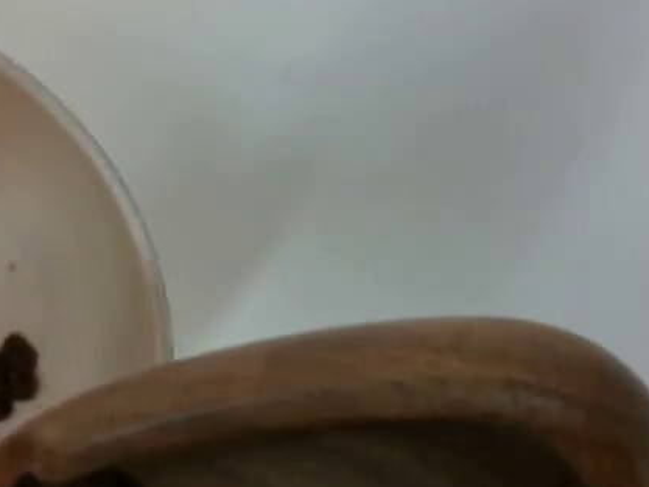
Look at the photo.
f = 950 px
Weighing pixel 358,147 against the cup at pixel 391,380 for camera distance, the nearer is the cup at pixel 391,380.
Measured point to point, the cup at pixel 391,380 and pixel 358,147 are 0.22 metres apart.
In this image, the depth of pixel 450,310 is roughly 0.32 metres.
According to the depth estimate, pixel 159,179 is 0.33 metres from the camera.
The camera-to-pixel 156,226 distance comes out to 0.33 metres.
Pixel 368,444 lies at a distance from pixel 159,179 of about 0.22 metres.
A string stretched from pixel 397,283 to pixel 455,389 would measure 0.21 metres.
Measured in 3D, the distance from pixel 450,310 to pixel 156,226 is 0.10 metres.
